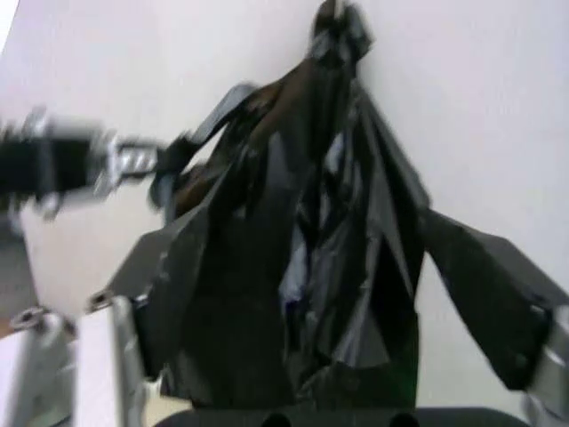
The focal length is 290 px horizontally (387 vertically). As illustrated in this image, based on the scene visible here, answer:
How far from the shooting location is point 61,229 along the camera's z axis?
2.268 feet

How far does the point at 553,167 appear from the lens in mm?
340

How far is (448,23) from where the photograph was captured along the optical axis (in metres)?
0.342

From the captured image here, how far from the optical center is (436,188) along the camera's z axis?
389 mm

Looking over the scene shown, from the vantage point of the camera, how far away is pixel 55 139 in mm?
164

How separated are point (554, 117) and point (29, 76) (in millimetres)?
898

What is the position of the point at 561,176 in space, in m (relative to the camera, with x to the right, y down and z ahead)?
(0.335, -0.035, 0.340)

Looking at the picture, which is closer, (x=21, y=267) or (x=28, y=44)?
(x=28, y=44)

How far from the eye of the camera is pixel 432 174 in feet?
1.269

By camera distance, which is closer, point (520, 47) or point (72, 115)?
point (520, 47)

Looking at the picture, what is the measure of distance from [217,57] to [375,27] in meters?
0.236

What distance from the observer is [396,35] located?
363mm

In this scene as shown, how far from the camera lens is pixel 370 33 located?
373mm

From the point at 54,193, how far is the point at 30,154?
0.018 m

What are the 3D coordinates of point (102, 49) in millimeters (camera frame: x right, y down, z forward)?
(-324, -227, 525)

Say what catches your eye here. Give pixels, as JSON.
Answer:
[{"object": "bag", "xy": [310, 267]}]

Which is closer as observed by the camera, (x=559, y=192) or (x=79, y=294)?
(x=559, y=192)

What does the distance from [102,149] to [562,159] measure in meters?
0.473
